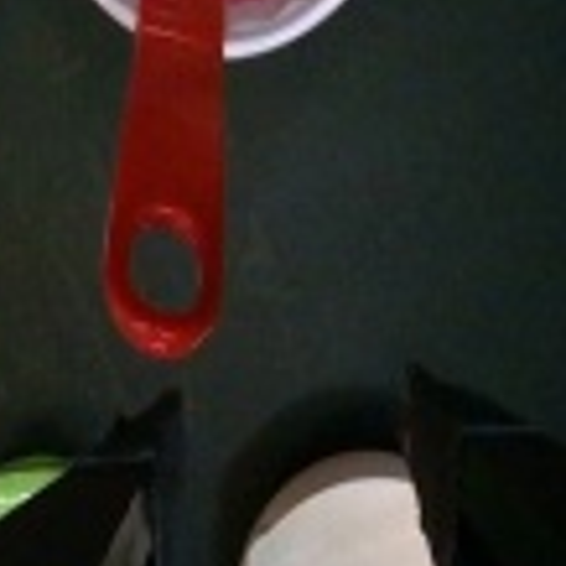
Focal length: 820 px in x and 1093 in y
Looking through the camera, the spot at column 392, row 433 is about 0.368 meters away.
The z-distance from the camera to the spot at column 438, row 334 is 0.359 meters.
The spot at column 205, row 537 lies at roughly 0.369 meters from the camera.
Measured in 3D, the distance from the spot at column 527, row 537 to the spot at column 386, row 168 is 0.249 meters.
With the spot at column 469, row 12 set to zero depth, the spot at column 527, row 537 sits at -0.231 meters.
